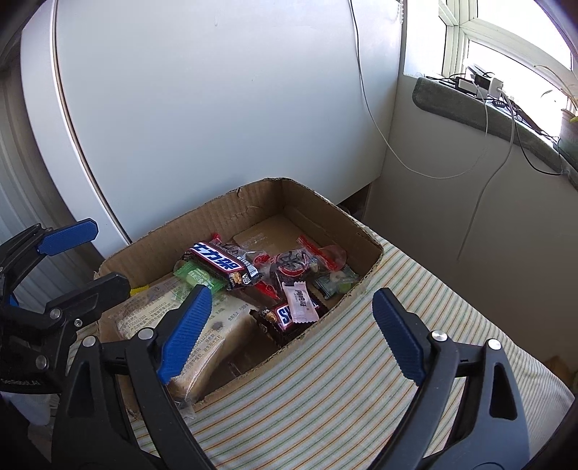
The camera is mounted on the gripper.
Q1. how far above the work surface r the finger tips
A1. 9.4 cm

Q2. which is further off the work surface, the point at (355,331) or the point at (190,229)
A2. the point at (190,229)

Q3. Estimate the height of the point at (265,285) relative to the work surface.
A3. 3.3 cm

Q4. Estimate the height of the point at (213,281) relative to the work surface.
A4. 5.6 cm

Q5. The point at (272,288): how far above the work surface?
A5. 3.3 cm

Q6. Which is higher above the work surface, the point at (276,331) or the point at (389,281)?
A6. the point at (276,331)

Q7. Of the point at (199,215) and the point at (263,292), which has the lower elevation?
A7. the point at (263,292)

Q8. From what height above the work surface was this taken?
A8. 21.1 cm

